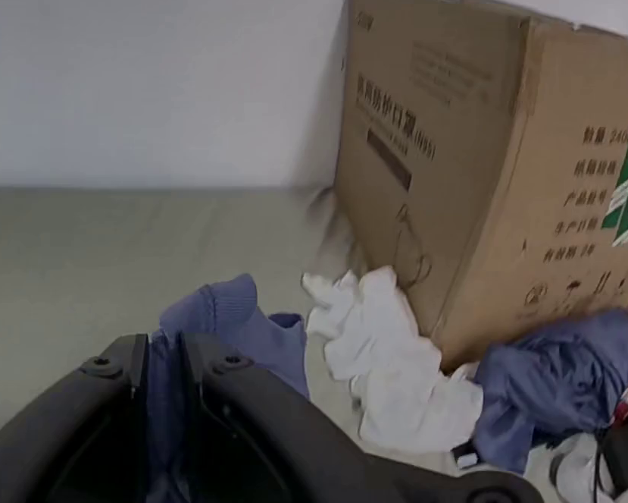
Which one is closer to the lens, pixel (160, 134) or pixel (65, 299), in this image?
pixel (65, 299)
Give me the difference in range between pixel (22, 90) and pixel (492, 221), the first being farther. Report lengths in centimeters. Number only.
29.0
I want to know how far pixel (88, 336) is from pixel (160, 134). Report lengths in centimeters. Number only.
54.4
Tell me the distance between the camera and pixel (1, 180). Report lengths in centimeters. Number only.
90.8
In this picture, how far from the camera is pixel (23, 219)? Report lengths in centimeters. Number only.
79.4
